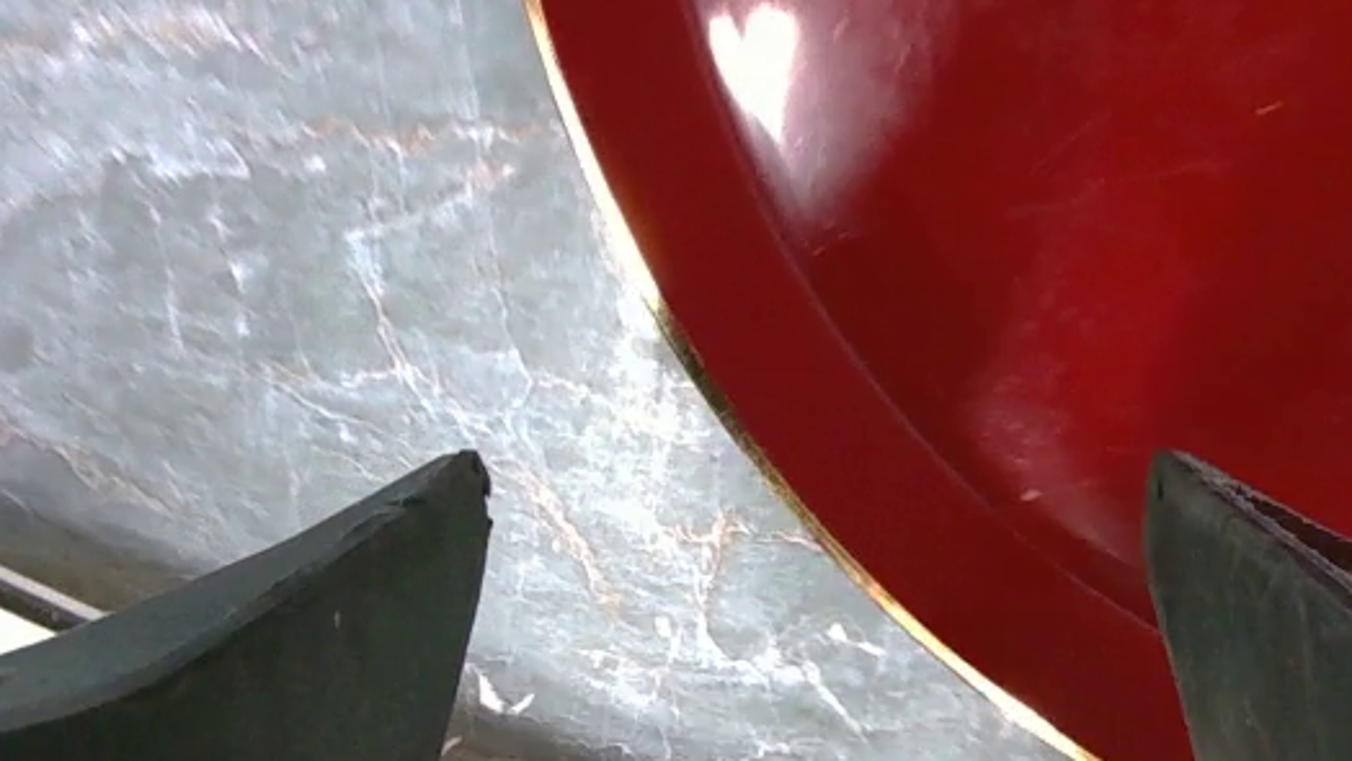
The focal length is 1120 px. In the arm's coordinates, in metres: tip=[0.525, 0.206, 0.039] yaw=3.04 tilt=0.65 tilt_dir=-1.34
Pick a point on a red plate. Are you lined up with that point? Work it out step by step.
Red plate: pixel (1234, 91)
Going straight down, the gripper lands at: (814, 475)
Offset right in the image ≈ 0.050 m
Offset up in the image ≈ 0.050 m
Image right, in the arm's axes = (cos(yaw), sin(yaw)) = (cos(3.04), sin(3.04)) = (-0.995, 0.101)
Image up, in the arm's axes = (-sin(yaw), cos(yaw)) = (-0.101, -0.995)
Move = offset right × image right + offset up × image up = 0.050 × (-0.995, 0.101) + 0.050 × (-0.101, -0.995) = (-0.055, -0.045) m
Target = tip + move = (0.525, 0.206) + (-0.055, -0.045) = (0.470, 0.161) m
Distance to move = √((-0.055)² + (-0.045)²) = 0.071 m
Lined up (within 0.02 m)? 0.071 ≥ 0.02, so no
